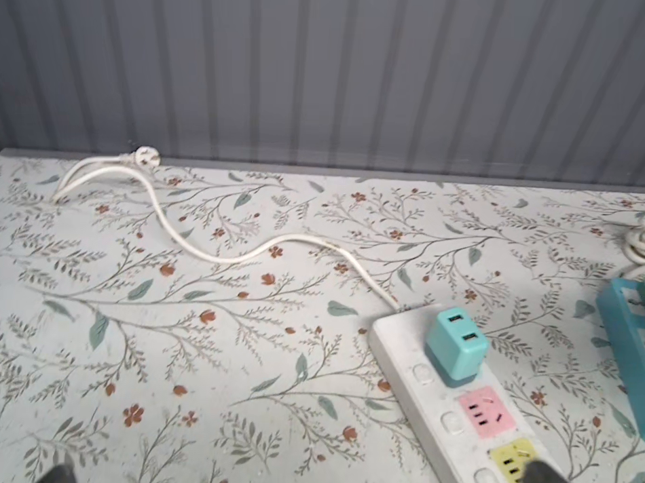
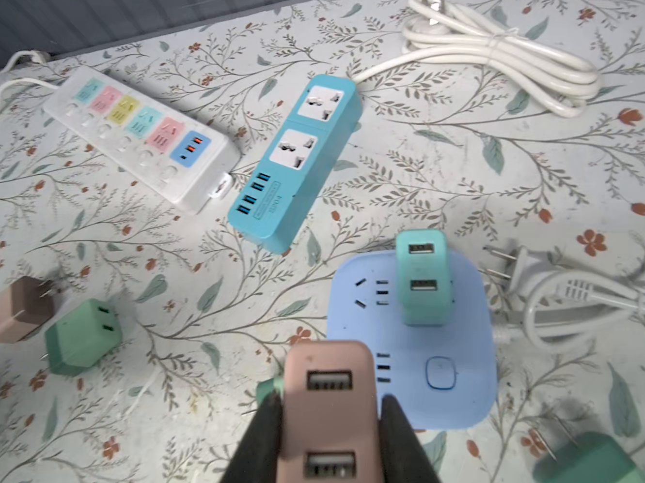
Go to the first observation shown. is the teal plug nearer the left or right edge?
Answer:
right
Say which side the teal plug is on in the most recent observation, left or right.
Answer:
left
